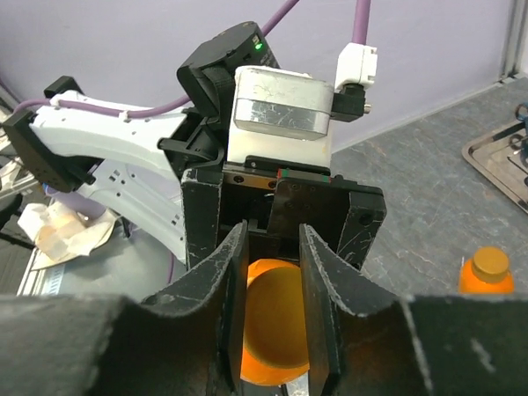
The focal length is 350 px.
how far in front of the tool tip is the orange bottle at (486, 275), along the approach 10.5 centimeters
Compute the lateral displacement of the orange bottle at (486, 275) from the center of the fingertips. Right: 25.5 centimeters
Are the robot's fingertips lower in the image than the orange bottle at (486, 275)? No
